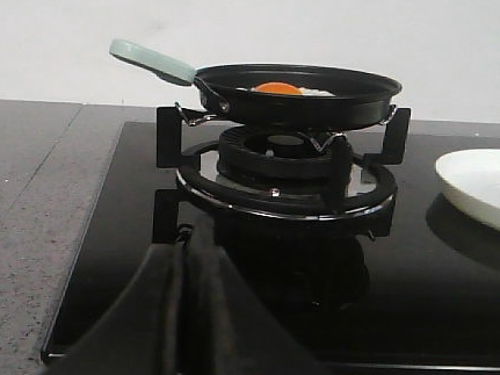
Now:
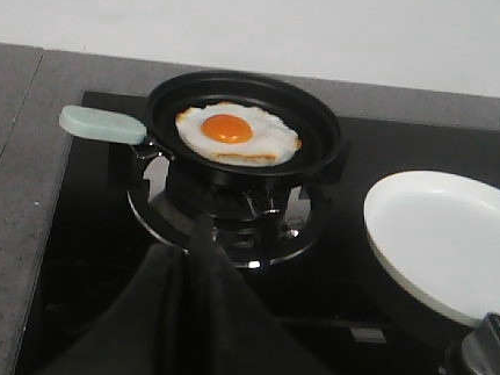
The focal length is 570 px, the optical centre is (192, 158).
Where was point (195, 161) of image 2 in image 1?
[250, 97]
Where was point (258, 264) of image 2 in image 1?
[328, 217]
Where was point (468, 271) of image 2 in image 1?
out of view
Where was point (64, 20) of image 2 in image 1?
[103, 74]
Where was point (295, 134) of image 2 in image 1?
hidden
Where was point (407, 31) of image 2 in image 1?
[440, 60]
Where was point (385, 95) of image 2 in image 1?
[430, 124]
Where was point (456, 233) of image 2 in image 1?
out of view
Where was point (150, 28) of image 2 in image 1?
hidden
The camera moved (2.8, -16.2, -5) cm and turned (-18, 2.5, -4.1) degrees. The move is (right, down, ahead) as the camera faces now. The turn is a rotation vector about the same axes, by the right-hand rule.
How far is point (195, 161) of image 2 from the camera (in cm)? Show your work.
Same point in image 1: (250, 97)
Lens distortion: small
Without the rotation = (250, 97) rotated by (18, -2.5, 4.1) degrees = (240, -92)
Disparity in y = -92 − 161 = -253 px
Pixels from centre = -92 − 158 = -250 px
Depth = (focal length × move down − pixels from centre × move ahead) / disparity = (570 × (-16.2) − (-250) × (-5)) / (-253) = (-9234 − 1250) / (-253) = -10484 / (-253) = 41.4 cm
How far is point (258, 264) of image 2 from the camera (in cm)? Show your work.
Same point in image 1: (328, 217)
Lens distortion: small
Without the rotation = (328, 217) rotated by (18, -2.5, 4.1) degrees = (305, 45)
Disparity in y = 45 − 264 = -219 px
Pixels from centre = 45 − 158 = -113 px
Depth = (focal length × move down − pixels from centre × move ahead) / disparity = (570 × (-16.2) − (-113) × (-5)) / (-219) = (-9234 − 565) / (-219) = -9799 / (-219) = 44.7 cm
